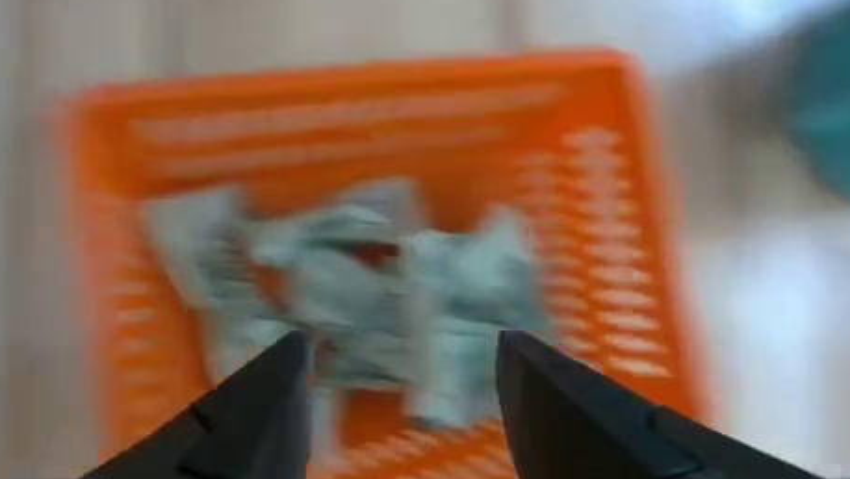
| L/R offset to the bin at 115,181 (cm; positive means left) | +7.1 |
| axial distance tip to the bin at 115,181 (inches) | 2.0 |
